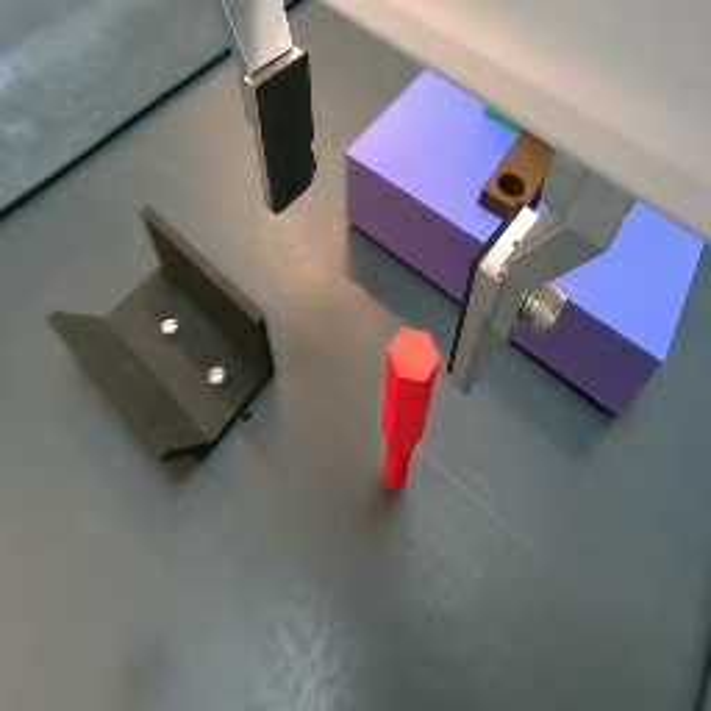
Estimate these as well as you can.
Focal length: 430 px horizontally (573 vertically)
Operator: Let me check the distance from the spot at (629, 609) to the spot at (40, 376). [cm]
Robot: Looks like 38.9 cm.
Operator: Can you see the red peg? Reply YES or NO.
Robot: YES
Operator: I'm wondering how far the spot at (701, 281) is from the spot at (581, 68). [cm]
Robot: About 36.8 cm, straight-line.
